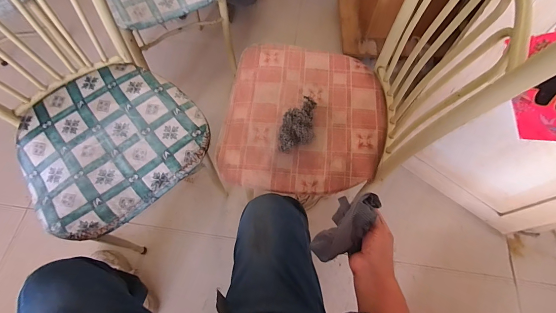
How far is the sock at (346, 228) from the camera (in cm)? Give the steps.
Endpoints: (368, 192), (324, 262)
Real span: about 13.1 cm
Span in pixels = sqrt((368 - 324)^2 + (262 - 192)^2) = 83 px
Focal length: about 300 px
Depth = focal length * real span / span in pixels = 300 * 13.1 / 83 = 47.3 cm
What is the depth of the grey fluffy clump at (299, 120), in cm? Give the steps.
Endpoints: (311, 97), (280, 151)
Real span: about 12.9 cm
Span in pixels = sqrt((311 - 280)^2 + (151 - 97)^2) = 62 px
Depth = focal length * real span / span in pixels = 300 * 12.9 / 62 = 62.4 cm
